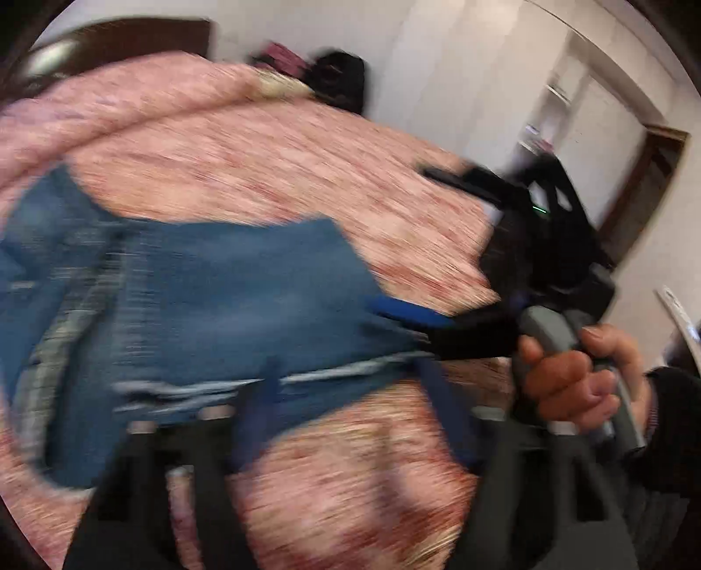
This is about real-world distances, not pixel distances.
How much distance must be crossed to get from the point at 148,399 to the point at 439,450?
0.600 ft

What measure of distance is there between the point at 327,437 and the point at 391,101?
239.7 cm

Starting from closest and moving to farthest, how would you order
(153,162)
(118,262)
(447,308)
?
(118,262), (447,308), (153,162)

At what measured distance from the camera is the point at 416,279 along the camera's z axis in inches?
11.34

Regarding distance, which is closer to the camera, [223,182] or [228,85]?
[223,182]

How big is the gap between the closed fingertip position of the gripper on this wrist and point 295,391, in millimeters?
47

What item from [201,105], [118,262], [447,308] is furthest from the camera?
[201,105]

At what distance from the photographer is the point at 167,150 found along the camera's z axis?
368 millimetres

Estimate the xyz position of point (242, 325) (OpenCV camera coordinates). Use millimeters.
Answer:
(-75, 22, 178)

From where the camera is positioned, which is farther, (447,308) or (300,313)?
(447,308)

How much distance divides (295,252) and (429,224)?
0.811 ft

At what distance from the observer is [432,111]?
5.797ft

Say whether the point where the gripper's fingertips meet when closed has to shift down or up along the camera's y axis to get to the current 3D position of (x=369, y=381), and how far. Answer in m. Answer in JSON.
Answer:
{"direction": "down", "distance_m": 0.023}

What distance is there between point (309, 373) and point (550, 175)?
0.21m

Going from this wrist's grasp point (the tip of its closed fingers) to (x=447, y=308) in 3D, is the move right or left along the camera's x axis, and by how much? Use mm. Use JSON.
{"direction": "right", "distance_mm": 103}

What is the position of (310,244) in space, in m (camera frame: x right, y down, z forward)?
(-0.039, -0.051, 0.268)

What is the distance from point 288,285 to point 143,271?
129mm

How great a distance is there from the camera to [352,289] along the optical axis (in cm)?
23.8

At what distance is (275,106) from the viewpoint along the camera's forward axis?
91.8cm

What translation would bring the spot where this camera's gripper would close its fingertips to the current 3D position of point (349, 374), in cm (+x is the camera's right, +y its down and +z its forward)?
(0.0, 1.8, 4.1)

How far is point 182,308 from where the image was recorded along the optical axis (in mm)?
170

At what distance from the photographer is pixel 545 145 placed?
1.72 meters

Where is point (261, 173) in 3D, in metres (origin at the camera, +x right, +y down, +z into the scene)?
(-0.137, -0.188, 0.374)

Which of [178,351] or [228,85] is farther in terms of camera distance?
[228,85]

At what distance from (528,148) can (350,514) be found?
8.886 ft

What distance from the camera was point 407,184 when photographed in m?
0.54

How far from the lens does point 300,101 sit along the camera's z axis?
119.3 centimetres
